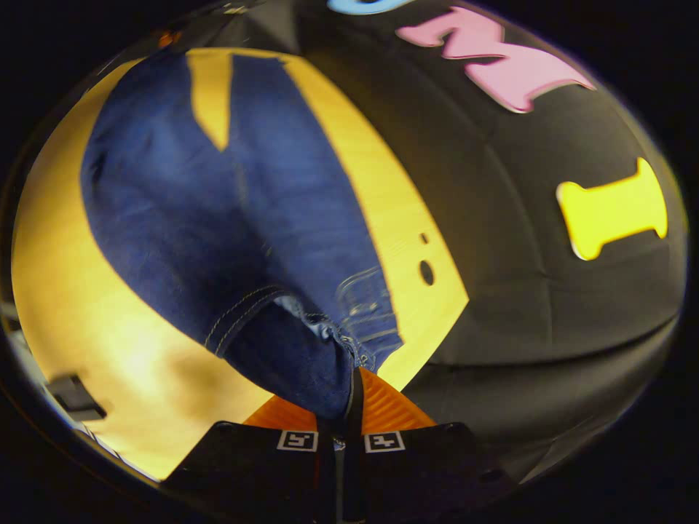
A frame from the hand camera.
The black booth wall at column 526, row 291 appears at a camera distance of 396 mm.
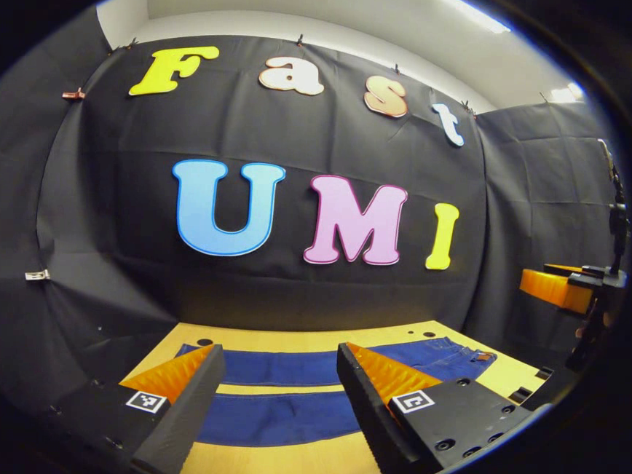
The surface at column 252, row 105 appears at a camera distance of 670 mm.
